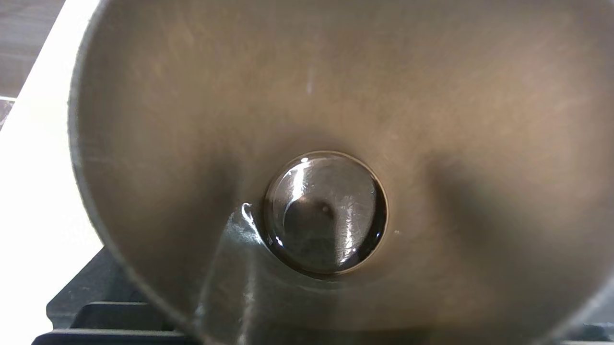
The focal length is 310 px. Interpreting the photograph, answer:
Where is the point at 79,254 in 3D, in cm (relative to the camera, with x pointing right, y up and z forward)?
(-10.7, -3.7, 14.6)

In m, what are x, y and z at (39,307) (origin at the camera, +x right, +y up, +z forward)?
(-0.121, -0.059, 0.141)

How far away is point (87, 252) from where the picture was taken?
0.148 m

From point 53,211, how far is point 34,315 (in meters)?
0.047

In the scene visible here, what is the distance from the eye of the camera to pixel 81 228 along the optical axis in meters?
0.150

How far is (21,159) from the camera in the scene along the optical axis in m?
0.160

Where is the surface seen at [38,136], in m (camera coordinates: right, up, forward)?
(-0.141, 0.021, 0.164)

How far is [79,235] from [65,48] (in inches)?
4.38

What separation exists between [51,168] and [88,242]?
45 millimetres

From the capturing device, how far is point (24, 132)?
0.540 feet

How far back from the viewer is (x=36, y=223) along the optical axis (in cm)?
15.1

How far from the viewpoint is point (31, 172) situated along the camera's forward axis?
158mm

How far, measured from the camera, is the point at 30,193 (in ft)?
0.508

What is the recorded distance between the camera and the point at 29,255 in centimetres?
14.6

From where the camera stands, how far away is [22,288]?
142 millimetres
